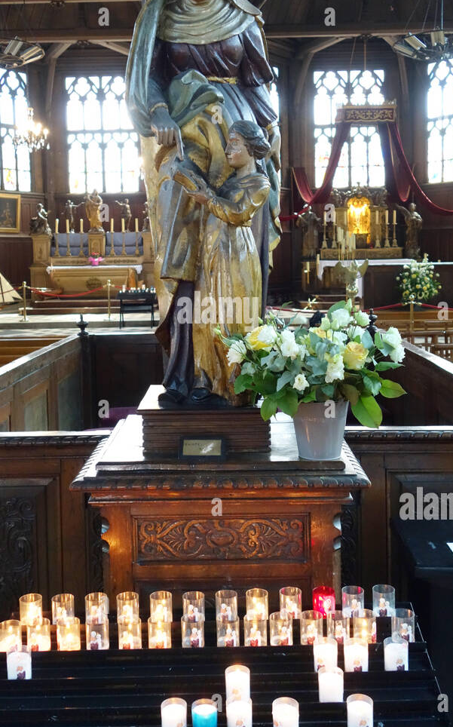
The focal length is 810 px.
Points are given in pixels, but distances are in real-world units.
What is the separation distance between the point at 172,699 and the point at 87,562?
1.46 metres

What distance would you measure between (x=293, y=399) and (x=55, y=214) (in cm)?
1936

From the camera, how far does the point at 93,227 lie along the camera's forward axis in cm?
1864

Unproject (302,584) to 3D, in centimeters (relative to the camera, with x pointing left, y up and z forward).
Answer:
(-26, -74, 275)

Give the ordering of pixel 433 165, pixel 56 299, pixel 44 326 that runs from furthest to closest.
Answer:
pixel 433 165 → pixel 56 299 → pixel 44 326

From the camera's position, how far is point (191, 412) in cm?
283

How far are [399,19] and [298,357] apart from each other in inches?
777

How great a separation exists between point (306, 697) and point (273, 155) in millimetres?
1926

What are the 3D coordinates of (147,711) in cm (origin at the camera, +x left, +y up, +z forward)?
(21, -90, 213)

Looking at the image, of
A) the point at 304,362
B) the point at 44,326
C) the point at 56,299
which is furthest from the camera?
the point at 56,299

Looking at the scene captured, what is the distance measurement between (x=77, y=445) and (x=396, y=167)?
666 inches

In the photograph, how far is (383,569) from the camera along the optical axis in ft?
11.3

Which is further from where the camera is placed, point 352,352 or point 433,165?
point 433,165

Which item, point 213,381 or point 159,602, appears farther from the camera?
point 213,381

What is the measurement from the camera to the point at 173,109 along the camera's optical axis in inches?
116

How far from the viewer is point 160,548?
8.98ft

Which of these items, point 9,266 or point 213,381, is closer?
point 213,381

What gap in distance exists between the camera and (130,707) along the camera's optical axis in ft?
7.02

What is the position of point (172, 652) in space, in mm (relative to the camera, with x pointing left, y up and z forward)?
(153, -822, 2330)

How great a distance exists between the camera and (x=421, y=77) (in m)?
20.7

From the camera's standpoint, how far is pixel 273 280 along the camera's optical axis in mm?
20881

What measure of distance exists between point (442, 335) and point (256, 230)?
22.6 ft

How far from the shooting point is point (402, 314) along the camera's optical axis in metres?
12.2
